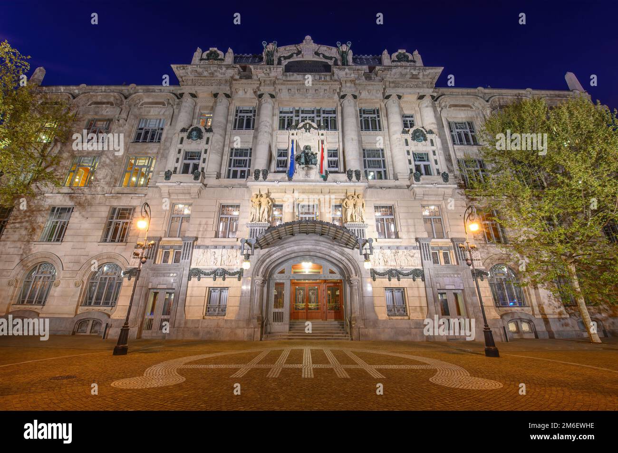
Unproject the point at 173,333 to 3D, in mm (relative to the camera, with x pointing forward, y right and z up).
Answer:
(15109, -8679, -6849)

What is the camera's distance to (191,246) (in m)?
17.1

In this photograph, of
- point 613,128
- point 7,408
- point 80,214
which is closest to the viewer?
point 7,408

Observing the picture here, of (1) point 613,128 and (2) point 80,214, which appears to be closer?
(1) point 613,128

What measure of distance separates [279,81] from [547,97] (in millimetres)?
26035

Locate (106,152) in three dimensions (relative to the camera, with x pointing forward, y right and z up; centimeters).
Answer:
(2083, -1794, 658)

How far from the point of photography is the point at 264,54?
25.4m

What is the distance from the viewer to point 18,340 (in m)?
13.1

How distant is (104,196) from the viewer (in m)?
19.1

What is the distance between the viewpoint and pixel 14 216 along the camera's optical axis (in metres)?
18.3

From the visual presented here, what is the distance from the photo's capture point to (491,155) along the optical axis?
1858 cm

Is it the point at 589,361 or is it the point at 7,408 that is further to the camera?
the point at 589,361

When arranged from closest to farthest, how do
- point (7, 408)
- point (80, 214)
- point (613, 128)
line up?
point (7, 408) → point (613, 128) → point (80, 214)

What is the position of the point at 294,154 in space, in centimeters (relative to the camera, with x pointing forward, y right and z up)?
(2027, -121, 624)

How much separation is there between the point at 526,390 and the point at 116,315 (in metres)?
21.0

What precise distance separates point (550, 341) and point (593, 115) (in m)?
15.5

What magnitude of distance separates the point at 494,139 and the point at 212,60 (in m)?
28.0

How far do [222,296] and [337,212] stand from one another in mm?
10425

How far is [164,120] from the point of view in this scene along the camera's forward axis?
2247 cm

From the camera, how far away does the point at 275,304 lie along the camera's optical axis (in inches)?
703

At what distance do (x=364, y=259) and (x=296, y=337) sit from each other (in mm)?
7155

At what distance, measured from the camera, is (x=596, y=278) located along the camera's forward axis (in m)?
15.4

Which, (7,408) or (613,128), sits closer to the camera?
(7,408)
